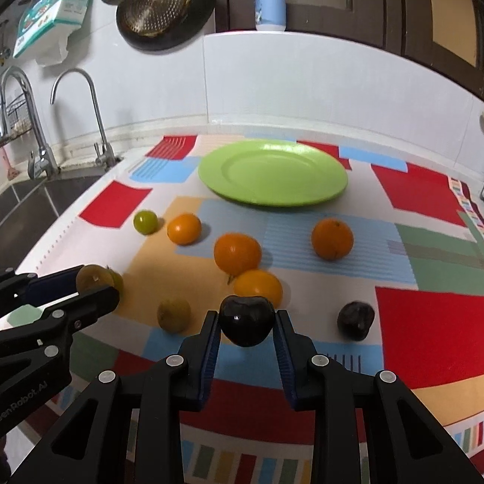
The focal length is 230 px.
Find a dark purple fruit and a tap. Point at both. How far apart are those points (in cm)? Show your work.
Dark purple fruit: pixel (246, 319), depth: about 10.5 cm
Tap: pixel (107, 159), depth: about 42.1 cm
Difference across the image: about 40.2 cm
Depth difference = 42.1 - 10.5 = 31.6 cm
Total distance = sqrt(difference across the image^2 + depth difference^2) = sqrt(40.2^2 + 31.6^2) = 51.1 cm
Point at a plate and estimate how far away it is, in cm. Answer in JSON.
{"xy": [262, 172], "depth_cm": 33.5}
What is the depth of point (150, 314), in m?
0.178
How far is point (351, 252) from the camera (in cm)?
22.3
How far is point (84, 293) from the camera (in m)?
0.103
